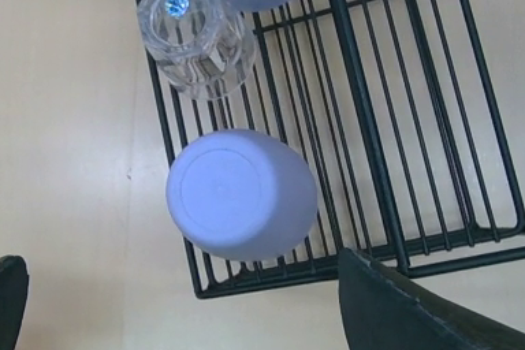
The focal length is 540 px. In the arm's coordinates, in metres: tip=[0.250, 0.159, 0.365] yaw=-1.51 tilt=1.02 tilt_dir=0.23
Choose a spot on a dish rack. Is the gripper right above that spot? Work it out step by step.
Dish rack: at (380, 67)
Where the gripper would land: (258, 263)
Error right in the picture: about 0.077 m
Error up in the picture: about 0.165 m
Picture right, in the arm's axes = (cos(yaw), sin(yaw)) = (cos(-1.51), sin(-1.51)) = (0.061, -0.998)
Picture up, in the arm's axes = (-sin(yaw), cos(yaw)) = (0.998, 0.061)
Move = error right * picture right + error up * picture up = 0.077 * (0.061, -0.998) + 0.165 * (0.998, 0.061) = (0.169, -0.067) m
Goal = tip + move = (0.250, 0.159) + (0.169, -0.067) = (0.419, 0.092) m
Length of the move = sqrt(0.169^2 + (-0.067)^2) = 0.182 m
Lined up (within 0.02 m)? 0.182 >= 0.02, so no
